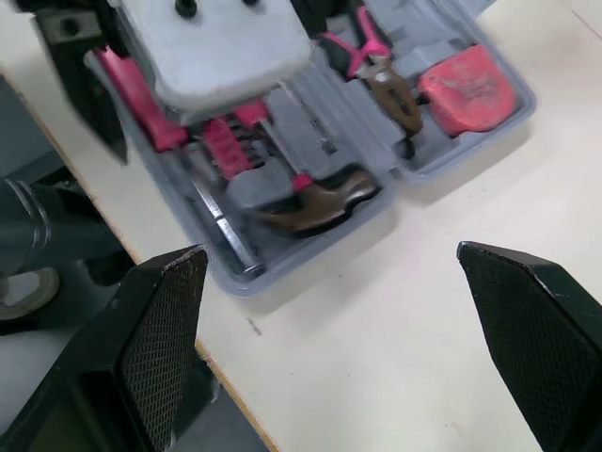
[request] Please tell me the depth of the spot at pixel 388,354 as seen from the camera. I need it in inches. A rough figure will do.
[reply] around 8 inches
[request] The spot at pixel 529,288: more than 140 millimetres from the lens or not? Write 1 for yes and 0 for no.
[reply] 0
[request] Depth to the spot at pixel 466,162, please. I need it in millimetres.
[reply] around 249 millimetres
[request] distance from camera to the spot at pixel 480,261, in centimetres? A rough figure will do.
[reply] around 9 centimetres
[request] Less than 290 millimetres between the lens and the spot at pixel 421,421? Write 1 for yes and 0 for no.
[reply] 1
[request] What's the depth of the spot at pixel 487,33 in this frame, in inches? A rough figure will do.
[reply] around 11 inches
